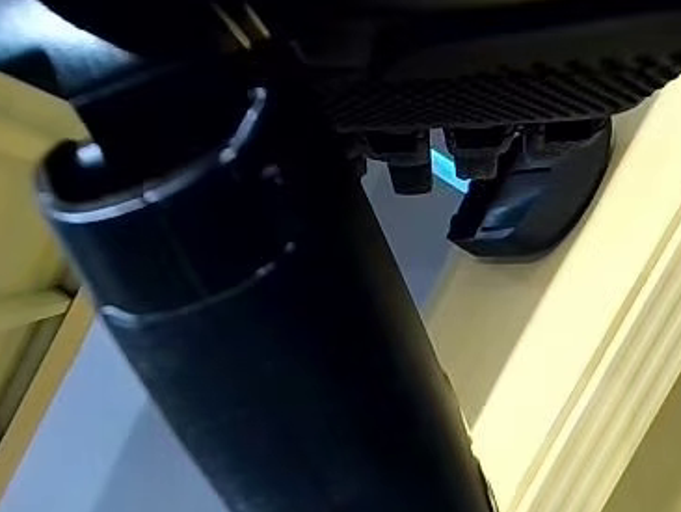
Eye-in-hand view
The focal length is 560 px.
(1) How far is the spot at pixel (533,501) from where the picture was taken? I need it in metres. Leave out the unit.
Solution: 0.26
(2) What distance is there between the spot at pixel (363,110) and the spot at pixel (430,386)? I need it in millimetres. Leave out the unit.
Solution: 34
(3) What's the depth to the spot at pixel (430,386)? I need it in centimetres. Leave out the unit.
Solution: 7
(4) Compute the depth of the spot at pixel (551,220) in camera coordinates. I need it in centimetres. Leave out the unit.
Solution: 40
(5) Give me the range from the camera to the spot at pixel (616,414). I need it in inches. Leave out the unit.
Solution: 10
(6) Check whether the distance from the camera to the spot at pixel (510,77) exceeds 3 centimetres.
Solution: Yes.
